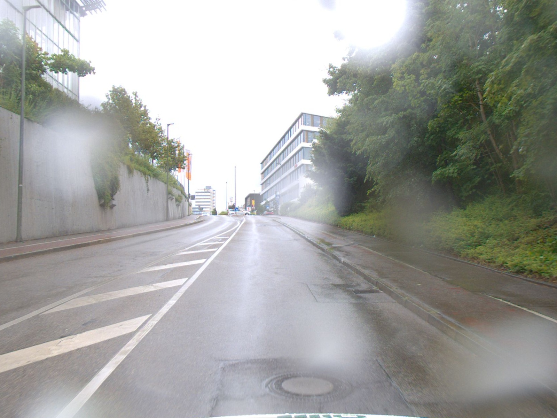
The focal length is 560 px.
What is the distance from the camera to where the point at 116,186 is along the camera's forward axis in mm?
32016

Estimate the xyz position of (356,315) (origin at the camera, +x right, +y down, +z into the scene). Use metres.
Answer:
(1.12, 1.46, 8.07)

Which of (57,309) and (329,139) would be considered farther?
(329,139)

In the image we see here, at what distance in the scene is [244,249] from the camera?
20005mm

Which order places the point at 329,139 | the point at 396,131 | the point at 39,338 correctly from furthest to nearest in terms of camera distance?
the point at 329,139, the point at 396,131, the point at 39,338

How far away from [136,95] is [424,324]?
45196 millimetres

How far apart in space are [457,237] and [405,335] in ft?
30.9

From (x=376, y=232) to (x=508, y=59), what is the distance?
16327 millimetres

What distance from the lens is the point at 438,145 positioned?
21864 millimetres

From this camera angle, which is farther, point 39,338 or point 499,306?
point 499,306

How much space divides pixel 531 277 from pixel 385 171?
12.2 metres

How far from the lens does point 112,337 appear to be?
21.7ft

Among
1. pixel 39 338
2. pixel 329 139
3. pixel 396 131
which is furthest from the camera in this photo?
pixel 329 139

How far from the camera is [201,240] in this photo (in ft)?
80.2

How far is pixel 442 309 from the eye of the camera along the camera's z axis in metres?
7.71

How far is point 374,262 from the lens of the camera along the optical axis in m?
14.3

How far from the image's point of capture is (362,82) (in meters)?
26.9

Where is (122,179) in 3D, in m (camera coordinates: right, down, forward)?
(-9.53, -1.71, 34.49)

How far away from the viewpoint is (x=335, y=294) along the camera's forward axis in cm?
1009

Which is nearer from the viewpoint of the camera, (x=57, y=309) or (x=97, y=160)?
(x=57, y=309)

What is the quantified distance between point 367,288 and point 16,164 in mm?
15401

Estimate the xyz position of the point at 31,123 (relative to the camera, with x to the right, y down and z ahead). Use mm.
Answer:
(-9664, -3194, 22276)

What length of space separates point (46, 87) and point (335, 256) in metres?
17.2
